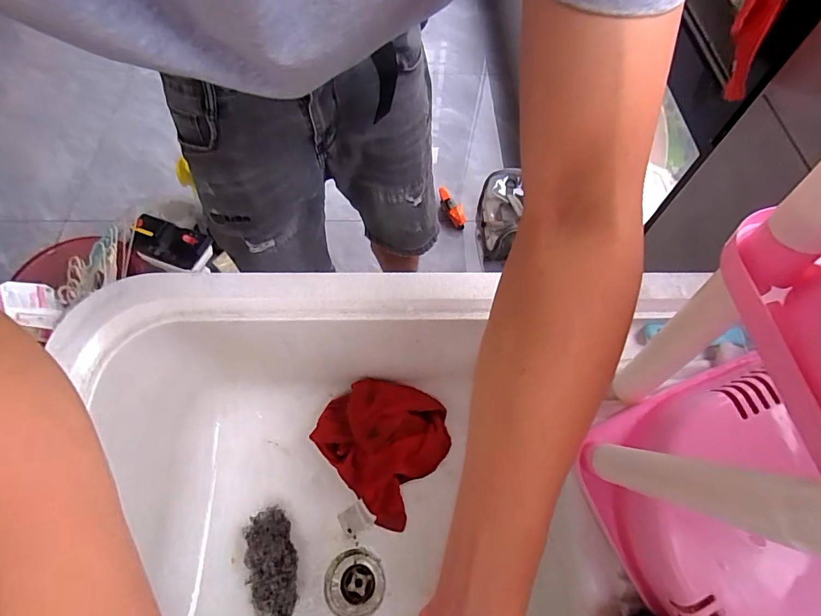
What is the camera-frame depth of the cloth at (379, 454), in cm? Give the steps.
Edges: (442, 405), (374, 523)
True size across the view ≈ 16.5 cm
Size in pixels = √((442 - 374)² + (523 - 405)²) = 136 px
Focal length ≈ 440 px
Distance from the camera = focal length × true size / size in pixels = 440 × 16.5 / 136 = 53.4 cm
